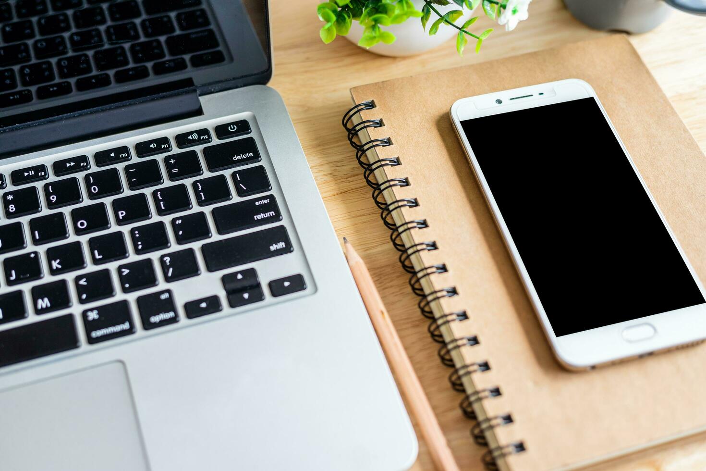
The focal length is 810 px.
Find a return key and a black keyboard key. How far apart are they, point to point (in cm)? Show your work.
Return key: at (246, 215), depth ≈ 36.5 cm
Black keyboard key: at (246, 248), depth ≈ 35.7 cm
Offset across the image ≈ 1.5 cm
Depth offset = 36.5 - 35.7 = 0.8 cm
Total distance = √(offset across the image² + depth offset²) = √(1.5² + 0.8²) = 1.7 cm
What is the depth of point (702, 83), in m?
0.436
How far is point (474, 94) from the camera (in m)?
0.408
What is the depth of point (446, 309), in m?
0.353
